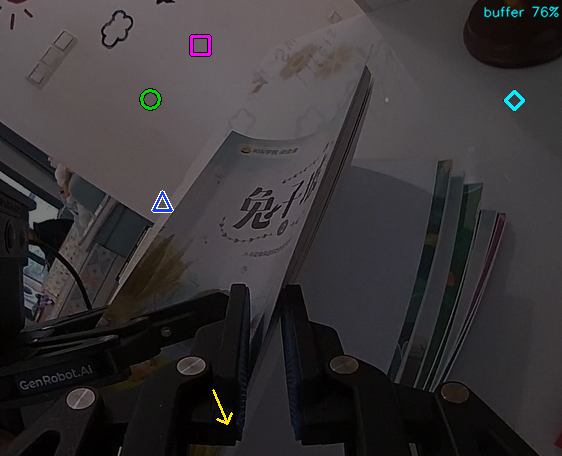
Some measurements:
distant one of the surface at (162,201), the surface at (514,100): the surface at (162,201)
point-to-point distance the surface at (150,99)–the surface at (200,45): 31.9 cm
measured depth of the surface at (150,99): 128.1 cm
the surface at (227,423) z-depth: 6.6 cm
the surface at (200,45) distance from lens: 132.9 cm
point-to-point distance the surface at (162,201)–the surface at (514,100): 136.7 cm
